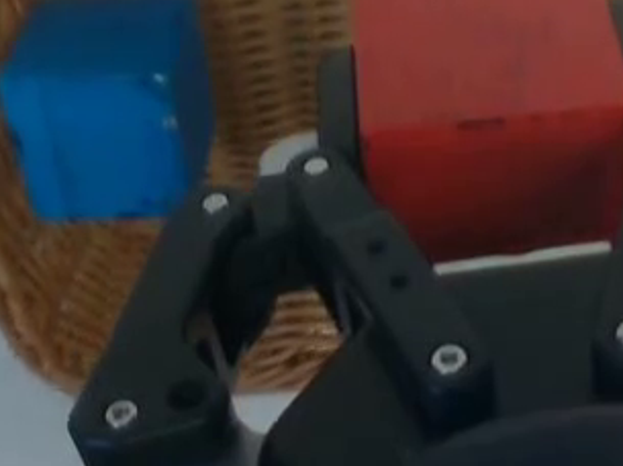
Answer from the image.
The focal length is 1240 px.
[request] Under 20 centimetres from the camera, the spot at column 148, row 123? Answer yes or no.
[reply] no
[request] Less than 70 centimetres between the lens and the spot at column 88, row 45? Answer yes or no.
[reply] yes
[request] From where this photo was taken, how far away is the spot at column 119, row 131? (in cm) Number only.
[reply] 35.0
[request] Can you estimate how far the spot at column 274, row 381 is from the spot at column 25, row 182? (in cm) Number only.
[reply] 11.4
